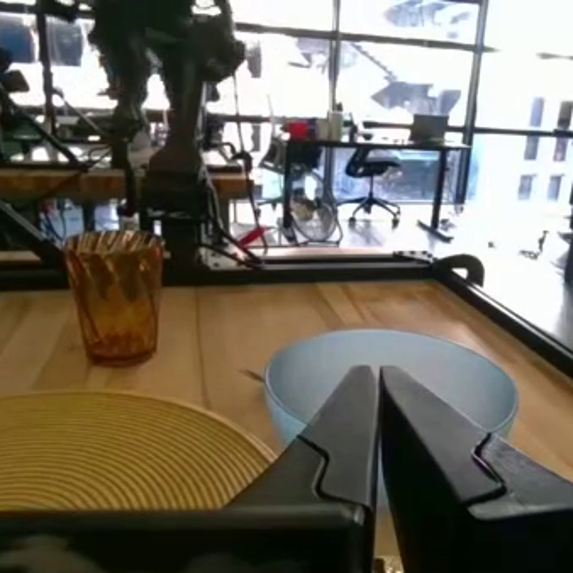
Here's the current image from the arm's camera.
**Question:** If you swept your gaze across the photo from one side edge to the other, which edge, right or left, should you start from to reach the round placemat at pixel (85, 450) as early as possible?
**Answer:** Left.

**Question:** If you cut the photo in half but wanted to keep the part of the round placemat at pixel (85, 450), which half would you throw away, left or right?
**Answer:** Right.

